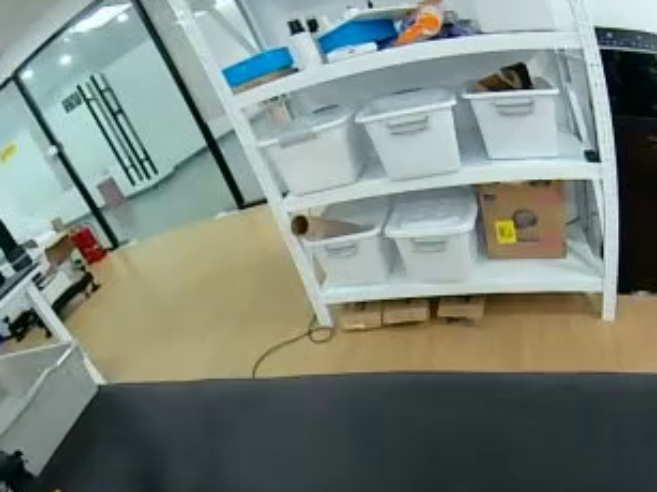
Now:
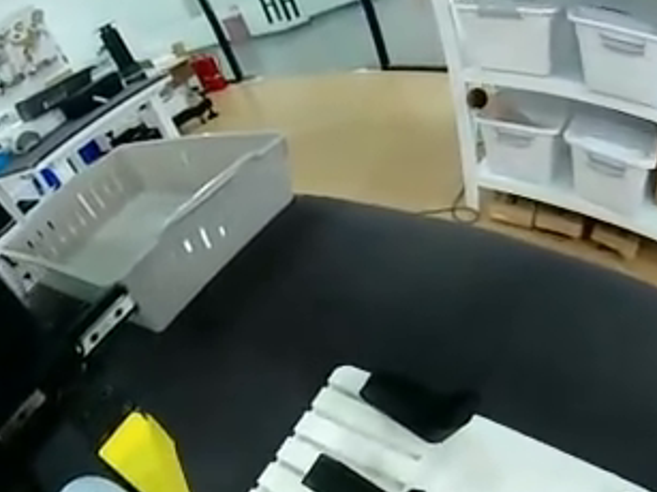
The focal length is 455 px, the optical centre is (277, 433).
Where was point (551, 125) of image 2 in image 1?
[373, 224]
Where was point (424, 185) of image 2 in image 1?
[288, 314]
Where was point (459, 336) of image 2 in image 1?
[183, 474]
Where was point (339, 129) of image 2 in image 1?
[204, 281]
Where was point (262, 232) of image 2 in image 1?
[76, 423]
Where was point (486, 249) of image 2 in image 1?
[214, 397]
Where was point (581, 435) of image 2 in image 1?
out of view
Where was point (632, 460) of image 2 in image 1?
out of view
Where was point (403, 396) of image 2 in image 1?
out of view
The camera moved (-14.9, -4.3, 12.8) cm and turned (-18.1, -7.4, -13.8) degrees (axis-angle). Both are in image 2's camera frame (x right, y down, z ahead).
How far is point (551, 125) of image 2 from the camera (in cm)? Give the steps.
Match in image 1: (373, 224)
Lens distortion: too large to triangulate
Depth ≈ 101.9 cm
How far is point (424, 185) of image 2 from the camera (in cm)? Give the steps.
Match in image 1: (288, 314)
Lens distortion: too large to triangulate
Depth ≈ 162.3 cm
